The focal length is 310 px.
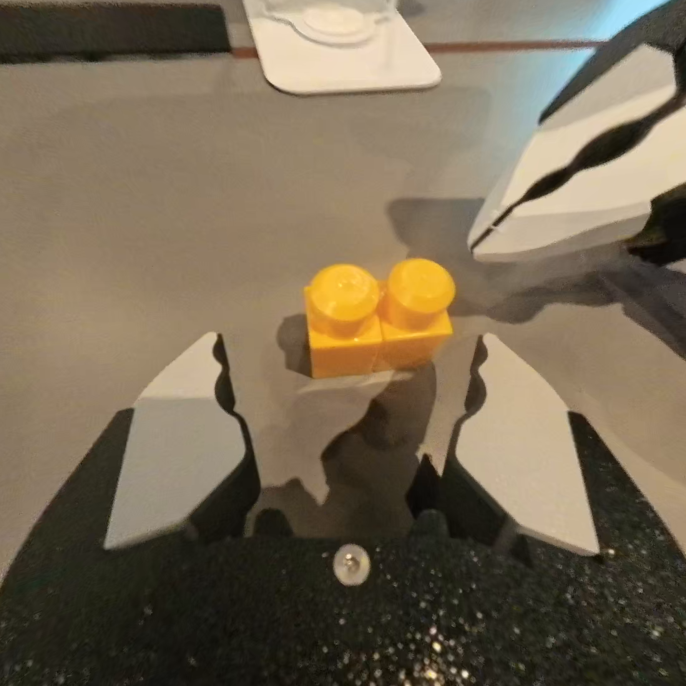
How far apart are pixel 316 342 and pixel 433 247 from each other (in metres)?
0.126

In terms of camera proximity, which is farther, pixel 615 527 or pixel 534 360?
pixel 534 360

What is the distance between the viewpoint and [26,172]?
0.215 metres

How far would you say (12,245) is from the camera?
18.8cm

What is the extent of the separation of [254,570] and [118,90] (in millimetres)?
367

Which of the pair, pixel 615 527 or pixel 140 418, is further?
pixel 140 418

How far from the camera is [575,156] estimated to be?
0.120 m

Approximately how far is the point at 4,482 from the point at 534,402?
207mm

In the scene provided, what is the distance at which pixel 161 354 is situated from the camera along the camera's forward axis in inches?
6.42

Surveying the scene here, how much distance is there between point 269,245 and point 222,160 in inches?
3.58

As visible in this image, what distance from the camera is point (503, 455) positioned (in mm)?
71

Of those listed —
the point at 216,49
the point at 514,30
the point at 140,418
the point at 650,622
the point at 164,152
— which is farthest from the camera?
the point at 514,30

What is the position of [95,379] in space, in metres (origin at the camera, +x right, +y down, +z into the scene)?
(-0.122, 0.018, 0.155)

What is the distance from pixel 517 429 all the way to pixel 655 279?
0.733 feet

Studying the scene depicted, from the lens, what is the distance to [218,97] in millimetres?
269

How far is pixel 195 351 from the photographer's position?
0.108 m

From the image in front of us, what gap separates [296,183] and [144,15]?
0.285 metres

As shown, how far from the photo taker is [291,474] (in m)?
0.141

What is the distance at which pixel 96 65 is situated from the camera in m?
0.277

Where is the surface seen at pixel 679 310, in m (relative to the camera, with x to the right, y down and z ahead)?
(0.220, -0.021, 0.198)

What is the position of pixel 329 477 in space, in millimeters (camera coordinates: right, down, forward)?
(-6, 62, 141)

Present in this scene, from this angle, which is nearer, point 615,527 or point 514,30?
point 615,527

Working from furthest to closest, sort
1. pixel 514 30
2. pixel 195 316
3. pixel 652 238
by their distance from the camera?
pixel 514 30 → pixel 195 316 → pixel 652 238
